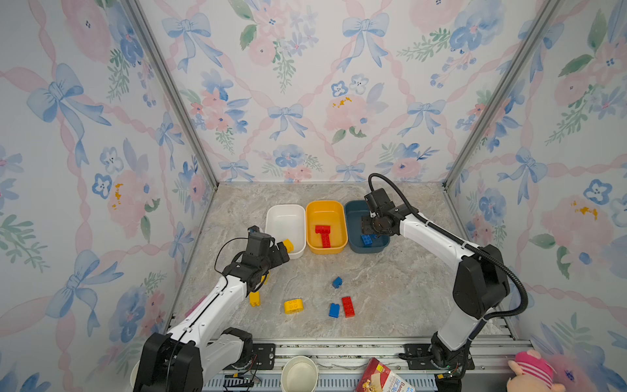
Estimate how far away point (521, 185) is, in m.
0.82
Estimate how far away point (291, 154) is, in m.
1.14
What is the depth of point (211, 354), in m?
0.53
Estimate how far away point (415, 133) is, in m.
1.05
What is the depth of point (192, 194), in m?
1.07
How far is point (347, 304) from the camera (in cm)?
84.8
